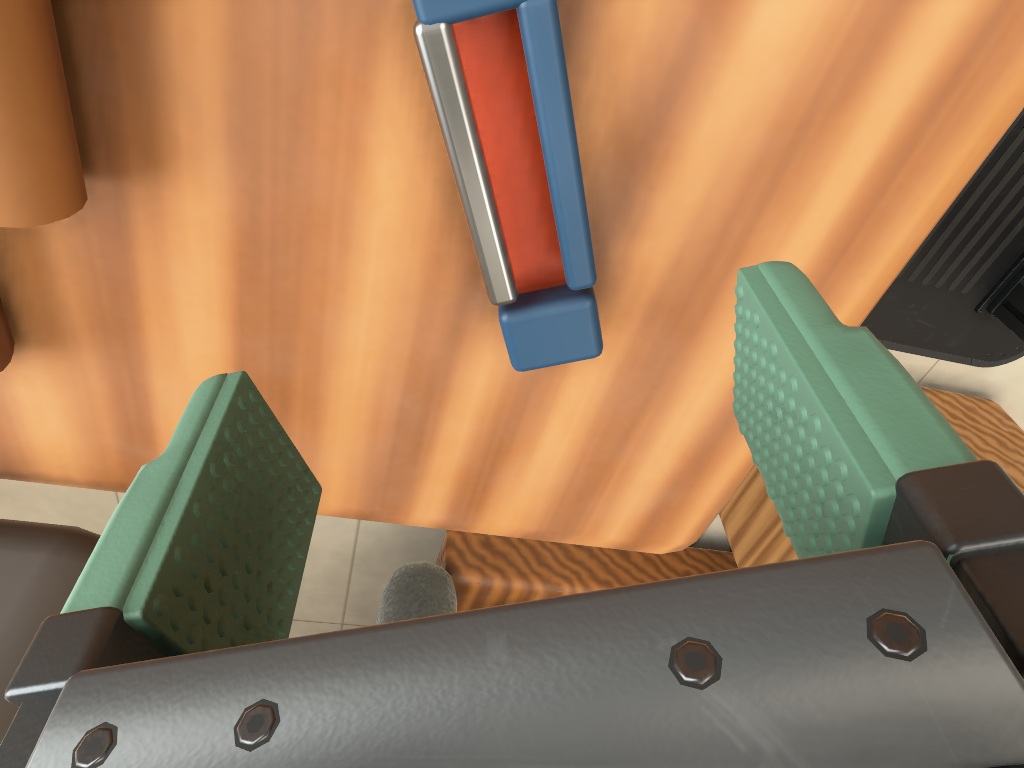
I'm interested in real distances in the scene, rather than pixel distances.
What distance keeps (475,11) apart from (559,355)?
0.363 ft

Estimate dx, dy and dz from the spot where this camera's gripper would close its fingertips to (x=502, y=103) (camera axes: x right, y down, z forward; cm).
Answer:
(-0.1, -8.2, 4.9)

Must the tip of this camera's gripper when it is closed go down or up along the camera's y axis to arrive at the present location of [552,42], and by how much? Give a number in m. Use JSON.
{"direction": "up", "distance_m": 0.086}

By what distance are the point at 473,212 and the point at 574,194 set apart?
0.097ft

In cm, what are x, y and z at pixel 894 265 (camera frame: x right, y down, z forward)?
(14.4, -4.4, 23.8)

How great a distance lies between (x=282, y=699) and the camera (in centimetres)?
6.4

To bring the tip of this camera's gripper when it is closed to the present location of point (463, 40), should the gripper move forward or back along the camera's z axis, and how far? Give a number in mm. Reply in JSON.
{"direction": "forward", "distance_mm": 38}

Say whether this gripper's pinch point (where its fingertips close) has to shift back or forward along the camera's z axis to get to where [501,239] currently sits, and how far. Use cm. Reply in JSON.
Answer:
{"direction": "forward", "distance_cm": 6.1}

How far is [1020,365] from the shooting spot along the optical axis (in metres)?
1.321

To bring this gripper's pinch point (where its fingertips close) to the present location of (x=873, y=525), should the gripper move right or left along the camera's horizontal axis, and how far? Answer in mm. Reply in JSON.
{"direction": "right", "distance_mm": 47}

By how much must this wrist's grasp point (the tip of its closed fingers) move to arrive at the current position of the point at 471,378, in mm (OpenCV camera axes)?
(-15, -4, 130)

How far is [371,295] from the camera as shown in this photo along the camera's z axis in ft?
0.763

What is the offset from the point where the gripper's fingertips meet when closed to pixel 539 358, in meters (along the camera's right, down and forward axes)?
(0.012, -0.011, 0.093)

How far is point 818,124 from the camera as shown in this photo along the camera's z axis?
0.651ft

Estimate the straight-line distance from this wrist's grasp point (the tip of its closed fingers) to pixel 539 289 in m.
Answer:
0.095

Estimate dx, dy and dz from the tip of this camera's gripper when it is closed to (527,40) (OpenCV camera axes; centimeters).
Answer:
(0.6, -8.6, 2.5)

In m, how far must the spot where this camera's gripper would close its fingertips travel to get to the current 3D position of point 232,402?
0.052

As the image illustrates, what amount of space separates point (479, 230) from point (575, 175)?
32 mm

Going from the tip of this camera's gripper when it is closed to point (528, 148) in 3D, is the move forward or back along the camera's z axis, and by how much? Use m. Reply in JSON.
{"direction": "forward", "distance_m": 0.058}

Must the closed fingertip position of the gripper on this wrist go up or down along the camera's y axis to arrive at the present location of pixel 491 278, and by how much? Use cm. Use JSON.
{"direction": "up", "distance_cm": 3.5}
